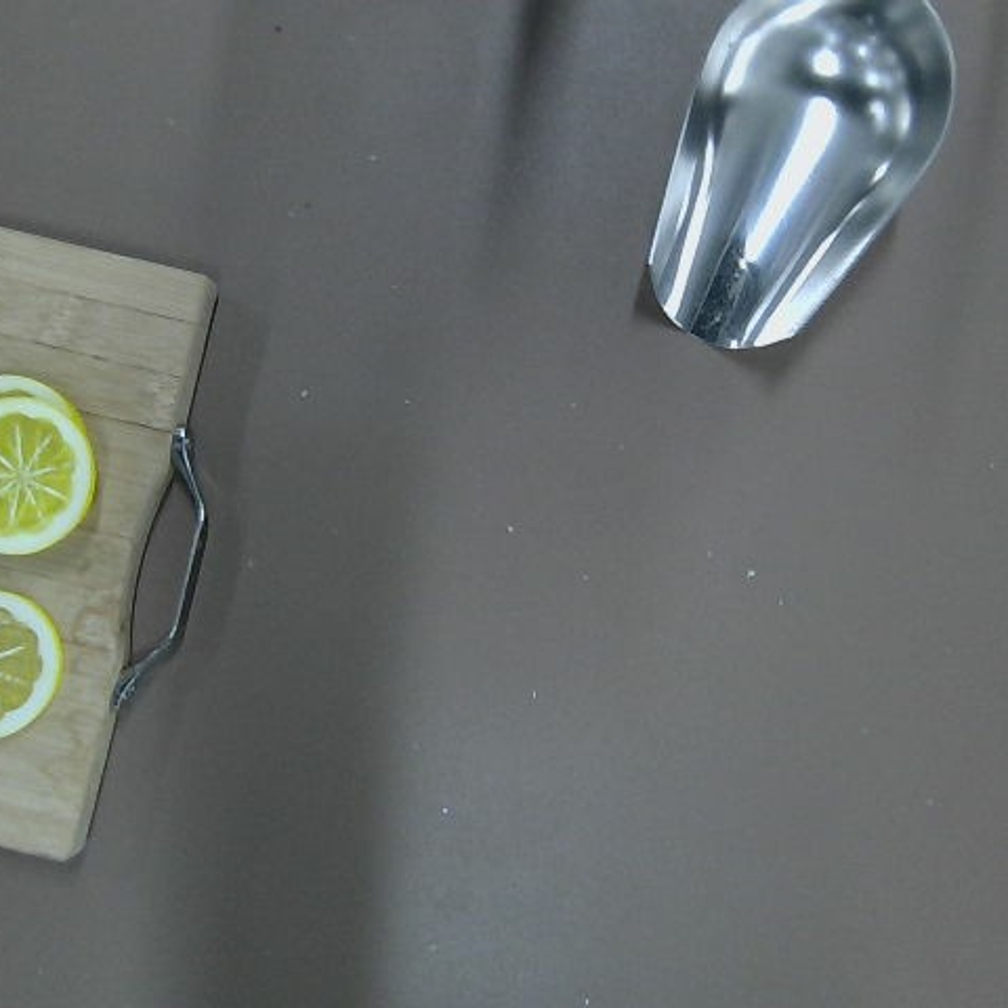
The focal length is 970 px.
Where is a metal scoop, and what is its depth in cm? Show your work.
Position in the image: (796, 171)
Edges: (681, 127), (902, 201)
Apparent size = √((902 - 681)² + (201 - 127)²) = 233 px
Actual size ≈ 9.2 cm
Depth = focal length × actual size / apparent size = 970 × 9.2 / 233 = 38.3 cm
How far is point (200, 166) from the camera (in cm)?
40.7
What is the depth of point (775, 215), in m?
0.390
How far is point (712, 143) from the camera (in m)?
0.386
